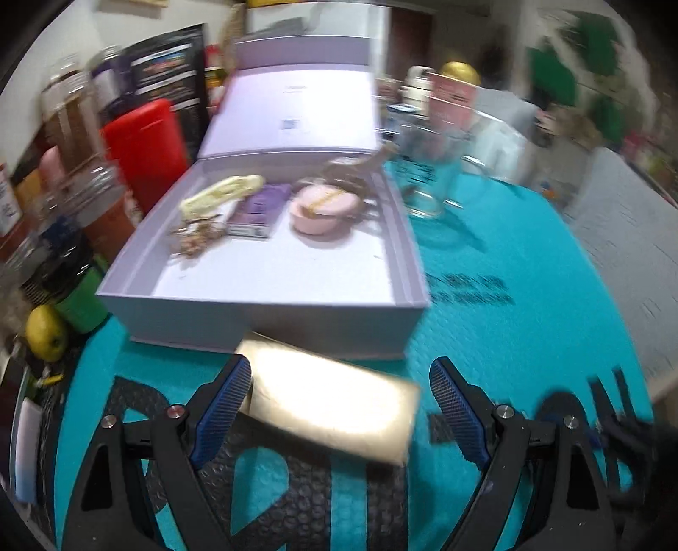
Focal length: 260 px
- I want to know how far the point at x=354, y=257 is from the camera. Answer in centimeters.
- 23.3 cm
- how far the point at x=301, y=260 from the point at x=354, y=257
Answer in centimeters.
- 4.8 cm
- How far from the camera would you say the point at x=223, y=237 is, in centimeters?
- 24.7 cm
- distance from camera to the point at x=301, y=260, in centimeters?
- 22.8 cm
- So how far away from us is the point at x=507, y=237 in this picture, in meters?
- 0.274 m
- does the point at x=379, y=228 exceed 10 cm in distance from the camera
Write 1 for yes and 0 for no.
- 1
